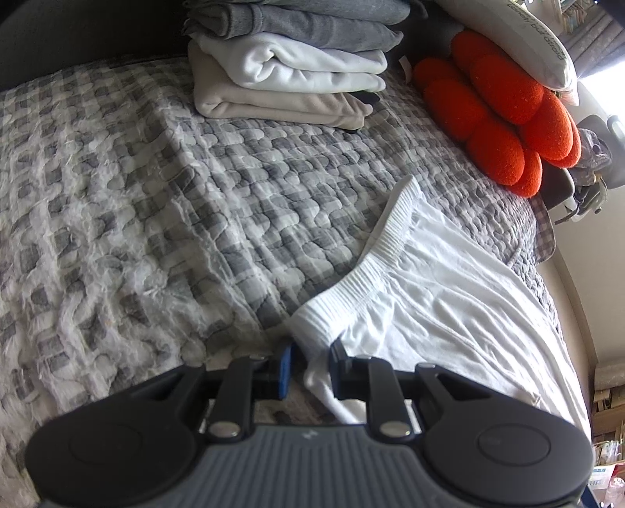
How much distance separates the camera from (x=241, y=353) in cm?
15.0

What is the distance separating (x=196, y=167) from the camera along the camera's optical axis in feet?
0.58

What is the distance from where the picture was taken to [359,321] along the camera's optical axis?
0.18 m

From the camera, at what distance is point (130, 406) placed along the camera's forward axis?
59mm

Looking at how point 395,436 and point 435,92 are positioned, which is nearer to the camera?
point 395,436

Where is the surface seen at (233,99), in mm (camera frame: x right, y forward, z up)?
(-65, 215, 152)

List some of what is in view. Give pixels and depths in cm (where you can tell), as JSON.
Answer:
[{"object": "grey checked bed quilt", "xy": [156, 203], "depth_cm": 17.0}, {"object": "white pillow", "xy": [524, 35]}]

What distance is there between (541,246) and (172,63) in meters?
0.85

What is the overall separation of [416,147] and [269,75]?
0.23 metres

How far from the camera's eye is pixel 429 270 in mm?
237

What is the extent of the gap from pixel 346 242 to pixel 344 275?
0.03 m

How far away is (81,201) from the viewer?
0.15 meters

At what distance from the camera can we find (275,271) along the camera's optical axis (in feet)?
0.61

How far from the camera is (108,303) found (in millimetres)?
131

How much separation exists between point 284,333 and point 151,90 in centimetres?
24.2

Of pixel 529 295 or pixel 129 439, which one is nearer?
pixel 129 439

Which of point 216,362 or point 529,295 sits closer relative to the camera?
point 216,362

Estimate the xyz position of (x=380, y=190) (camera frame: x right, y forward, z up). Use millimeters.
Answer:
(71, 277, 84)
